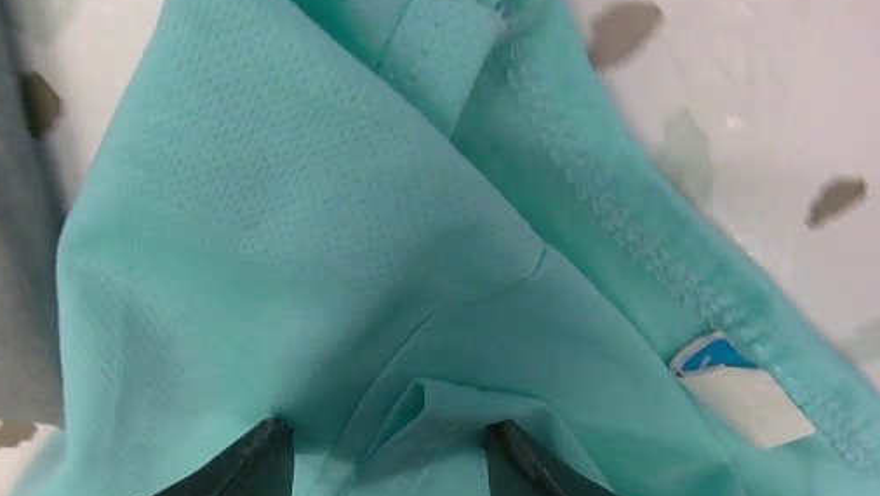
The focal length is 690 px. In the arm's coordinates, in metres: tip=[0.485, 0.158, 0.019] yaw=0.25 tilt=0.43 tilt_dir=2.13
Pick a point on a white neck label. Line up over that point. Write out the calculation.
White neck label: at (727, 375)
Spot straight below the gripper: (386, 428)
Gap right in the picture ≈ 0.068 m
Gap up in the picture ≈ 0.018 m
Picture right, in the arm's axes = (cos(yaw), sin(yaw)) = (cos(0.25), sin(0.25)) = (0.969, 0.247)
Picture up, in the arm's axes = (-sin(yaw), cos(yaw)) = (-0.247, 0.969)
Move = gap right * picture right + gap up * picture up = 0.068 * (0.969, 0.247) + 0.018 * (-0.247, 0.969) = (0.061, 0.034) m
Target = tip + move = (0.485, 0.158) + (0.061, 0.034) = (0.546, 0.192) m
Distance to move = sqrt(0.061^2 + 0.034^2) = 0.070 m
Lined up before the move (within 0.02 m)? 0.070 >= 0.02, so no
